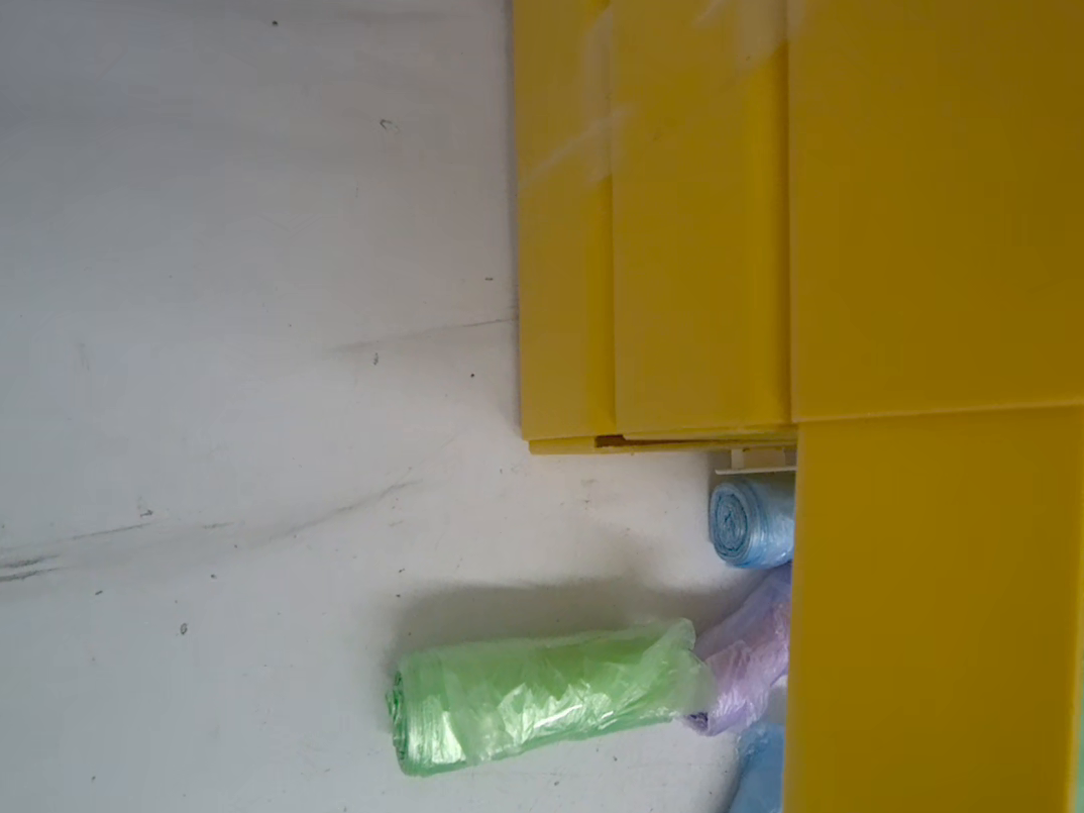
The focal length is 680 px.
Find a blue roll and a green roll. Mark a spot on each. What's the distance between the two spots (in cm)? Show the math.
Blue roll: at (750, 508), depth ≈ 29.7 cm
Green roll: at (481, 698), depth ≈ 23.3 cm
Offset across the image ≈ 11.7 cm
Depth offset = 29.7 - 23.3 = 6.4 cm
Distance = √(offset across the image² + depth offset²) = √(11.7² + 6.4²) = 13.3 cm
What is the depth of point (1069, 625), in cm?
9.8
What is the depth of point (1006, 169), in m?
0.101
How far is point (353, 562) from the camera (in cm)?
23.7
